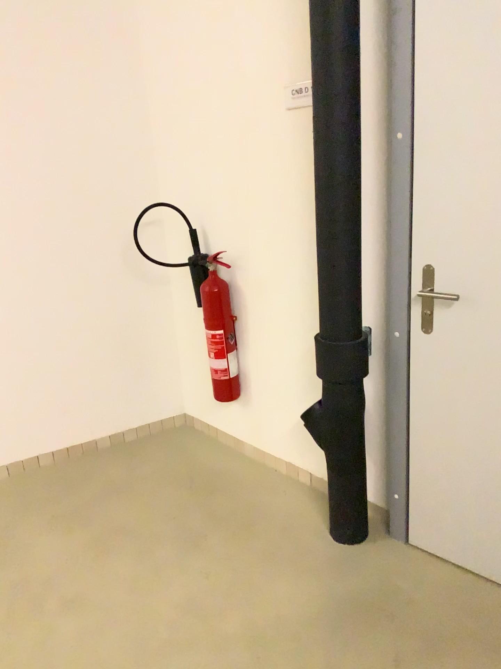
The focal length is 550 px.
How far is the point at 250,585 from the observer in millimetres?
1984

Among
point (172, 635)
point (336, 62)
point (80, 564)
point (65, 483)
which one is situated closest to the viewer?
point (336, 62)

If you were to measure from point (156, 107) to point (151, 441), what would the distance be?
1.75m

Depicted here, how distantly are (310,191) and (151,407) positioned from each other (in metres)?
1.63

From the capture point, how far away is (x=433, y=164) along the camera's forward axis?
1665mm

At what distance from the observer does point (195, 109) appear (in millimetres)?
2490

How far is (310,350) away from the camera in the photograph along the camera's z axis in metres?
2.33

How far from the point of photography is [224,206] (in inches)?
99.1

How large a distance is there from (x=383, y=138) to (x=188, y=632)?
5.74ft

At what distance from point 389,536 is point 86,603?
3.80ft

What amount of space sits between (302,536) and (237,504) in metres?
0.36

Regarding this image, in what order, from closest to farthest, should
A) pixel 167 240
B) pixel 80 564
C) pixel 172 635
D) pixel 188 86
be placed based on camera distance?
pixel 172 635 < pixel 80 564 < pixel 188 86 < pixel 167 240

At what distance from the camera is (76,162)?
2.65 metres

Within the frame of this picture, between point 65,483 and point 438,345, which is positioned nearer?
point 438,345

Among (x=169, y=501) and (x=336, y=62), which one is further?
(x=169, y=501)

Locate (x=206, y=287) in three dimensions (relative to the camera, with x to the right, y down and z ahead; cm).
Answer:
(-20, -18, 255)

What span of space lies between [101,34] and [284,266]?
141 centimetres

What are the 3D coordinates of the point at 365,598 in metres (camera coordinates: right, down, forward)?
(0.40, 0.92, 1.89)

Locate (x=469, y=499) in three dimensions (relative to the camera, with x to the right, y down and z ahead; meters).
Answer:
(0.75, 0.58, 1.88)

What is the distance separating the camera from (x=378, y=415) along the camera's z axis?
7.11ft

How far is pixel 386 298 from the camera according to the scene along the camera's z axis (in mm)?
1982

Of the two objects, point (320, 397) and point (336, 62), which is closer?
point (336, 62)

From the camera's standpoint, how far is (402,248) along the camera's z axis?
1826 mm
